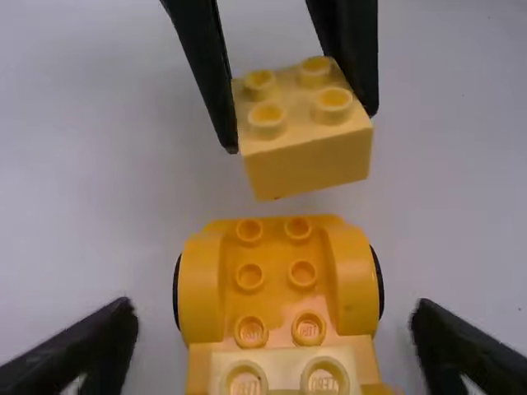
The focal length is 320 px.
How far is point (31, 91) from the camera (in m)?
0.20
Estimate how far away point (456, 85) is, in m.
0.20
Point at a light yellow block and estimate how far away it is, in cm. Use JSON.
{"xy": [306, 129], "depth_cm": 7.9}
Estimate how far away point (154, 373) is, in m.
0.10
